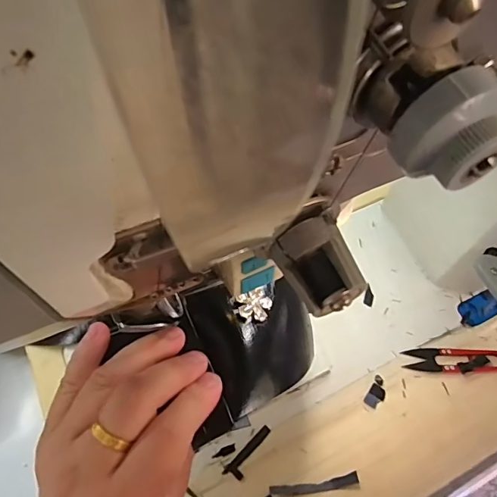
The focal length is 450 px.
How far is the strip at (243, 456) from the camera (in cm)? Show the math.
Edges: (266, 425), (235, 478)
Actual size ~ 5.3 cm
Size in the image = sqrt((266 - 235)**2 + (478 - 425)**2) = 61 px
Distance from the camera = focal length * actual size / size in the image = 450 * 5.3 / 61 = 39.1 cm
